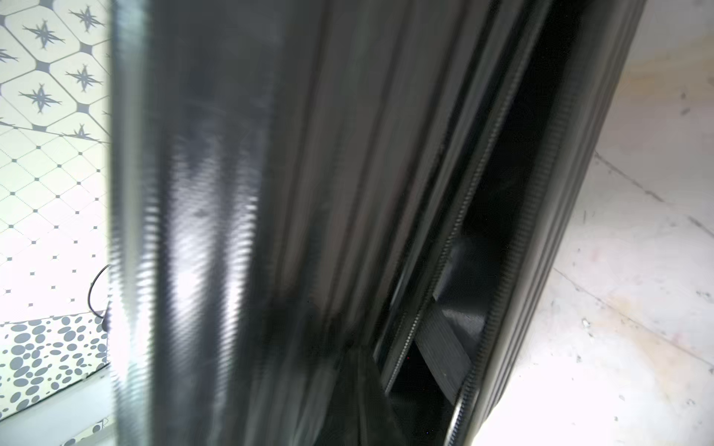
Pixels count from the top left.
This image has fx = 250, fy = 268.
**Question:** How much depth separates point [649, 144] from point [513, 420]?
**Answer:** Roughly 4.6 centimetres farther from the camera.

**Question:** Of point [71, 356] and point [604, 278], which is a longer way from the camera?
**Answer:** Point [71, 356] is farther.

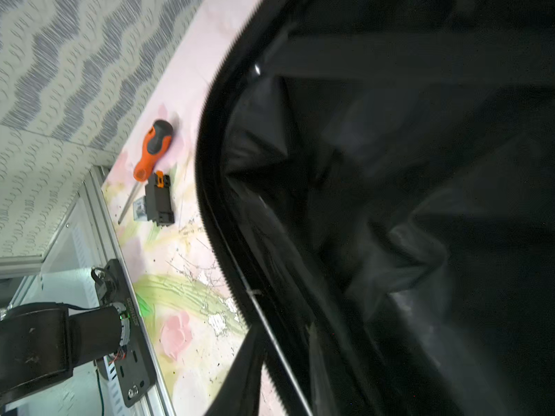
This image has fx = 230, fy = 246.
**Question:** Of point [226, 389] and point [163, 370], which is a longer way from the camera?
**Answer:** Point [163, 370] is farther.

